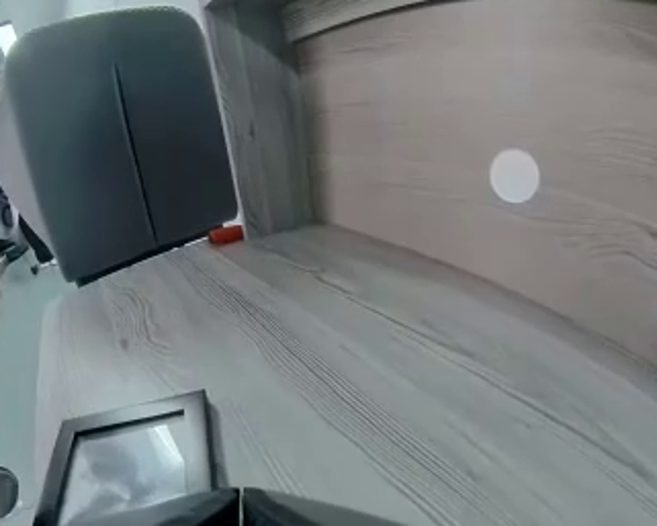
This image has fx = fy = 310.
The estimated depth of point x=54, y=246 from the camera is 39.8 centimeters.
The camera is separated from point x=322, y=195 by 51.6 centimeters.
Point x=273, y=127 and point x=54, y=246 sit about 41.0 centimeters from each other.
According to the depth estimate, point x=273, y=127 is 45.3 centimeters from the camera.
